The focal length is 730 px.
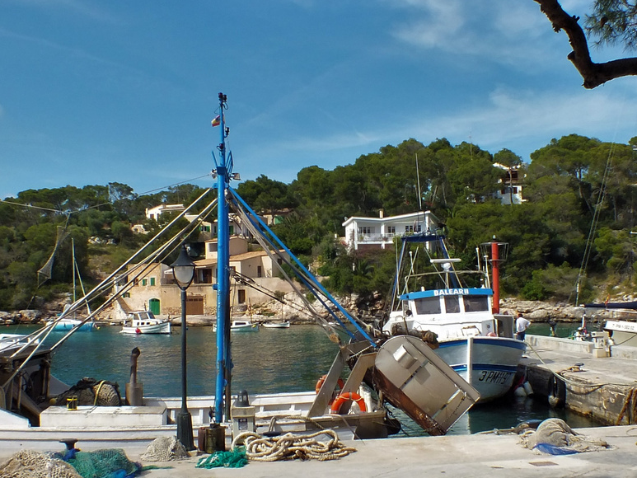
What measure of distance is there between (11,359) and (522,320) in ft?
59.0

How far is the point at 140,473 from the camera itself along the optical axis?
8.30 metres

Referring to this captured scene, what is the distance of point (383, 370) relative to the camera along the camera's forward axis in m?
12.0

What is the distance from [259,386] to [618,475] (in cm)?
2300

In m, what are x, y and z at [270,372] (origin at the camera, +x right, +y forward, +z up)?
(-2.25, 34.47, -6.33)

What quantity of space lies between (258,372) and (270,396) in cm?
2067

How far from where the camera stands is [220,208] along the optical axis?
11215mm

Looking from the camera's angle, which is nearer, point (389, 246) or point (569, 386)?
point (569, 386)

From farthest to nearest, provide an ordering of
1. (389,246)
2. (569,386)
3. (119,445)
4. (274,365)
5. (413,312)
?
(389,246) → (274,365) → (413,312) → (569,386) → (119,445)

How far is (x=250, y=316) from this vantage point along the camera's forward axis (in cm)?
7140

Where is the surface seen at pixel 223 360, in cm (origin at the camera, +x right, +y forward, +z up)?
(-140, 1080, -181)

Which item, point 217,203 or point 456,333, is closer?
point 217,203

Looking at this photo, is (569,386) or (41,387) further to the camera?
(569,386)

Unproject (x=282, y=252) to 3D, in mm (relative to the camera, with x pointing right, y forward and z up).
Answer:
(-596, 12110, -234)

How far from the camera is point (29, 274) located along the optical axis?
63.6 m

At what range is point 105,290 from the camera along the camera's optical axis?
38.9 ft

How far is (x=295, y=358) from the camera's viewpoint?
40.6 meters

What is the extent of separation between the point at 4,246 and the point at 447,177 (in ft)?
143

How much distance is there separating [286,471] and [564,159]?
68.6 metres

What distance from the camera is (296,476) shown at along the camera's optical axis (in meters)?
7.94

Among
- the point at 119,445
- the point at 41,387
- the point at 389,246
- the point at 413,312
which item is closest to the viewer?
the point at 119,445

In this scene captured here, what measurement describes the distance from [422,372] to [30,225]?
73477mm

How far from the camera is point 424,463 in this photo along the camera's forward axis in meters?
8.38
